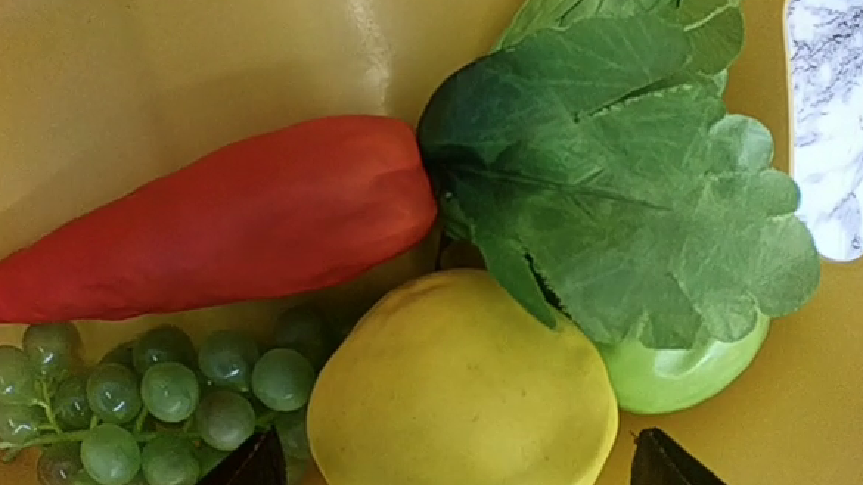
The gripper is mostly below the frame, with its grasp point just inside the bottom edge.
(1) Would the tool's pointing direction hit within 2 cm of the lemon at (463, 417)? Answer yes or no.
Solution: Yes
